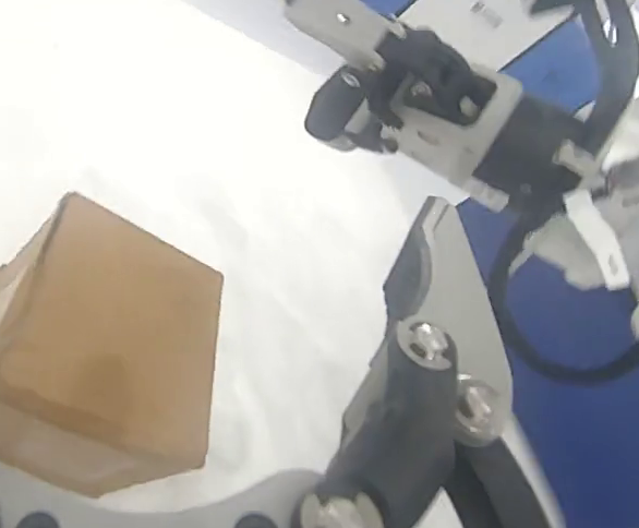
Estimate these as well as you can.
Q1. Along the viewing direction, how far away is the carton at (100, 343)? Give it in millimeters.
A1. About 175 mm.

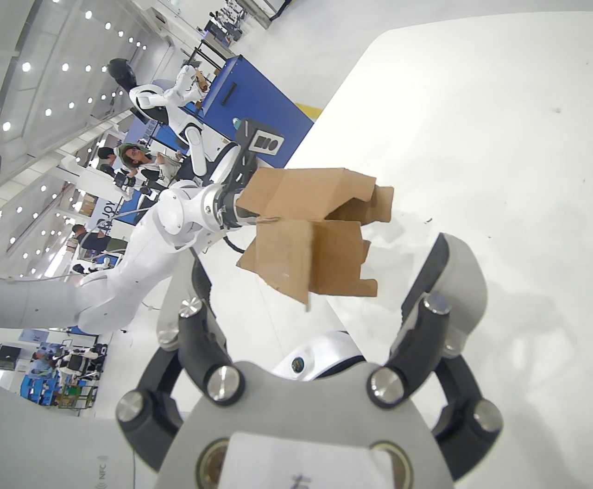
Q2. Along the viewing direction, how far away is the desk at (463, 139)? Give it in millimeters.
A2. About 335 mm.

